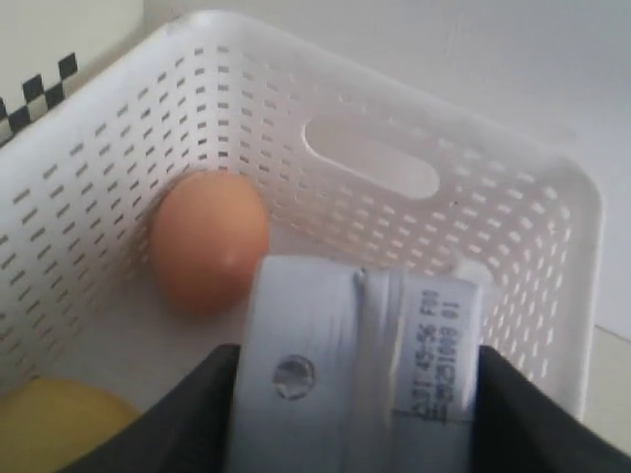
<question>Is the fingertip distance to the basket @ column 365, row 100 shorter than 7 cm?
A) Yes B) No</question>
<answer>B</answer>
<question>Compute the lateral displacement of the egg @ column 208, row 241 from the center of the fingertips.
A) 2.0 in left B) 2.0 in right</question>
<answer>A</answer>
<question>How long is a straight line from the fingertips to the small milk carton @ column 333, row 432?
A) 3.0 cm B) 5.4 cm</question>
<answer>A</answer>
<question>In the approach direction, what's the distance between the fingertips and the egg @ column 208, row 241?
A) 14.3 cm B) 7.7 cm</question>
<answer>B</answer>
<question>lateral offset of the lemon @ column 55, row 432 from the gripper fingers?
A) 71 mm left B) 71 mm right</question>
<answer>A</answer>
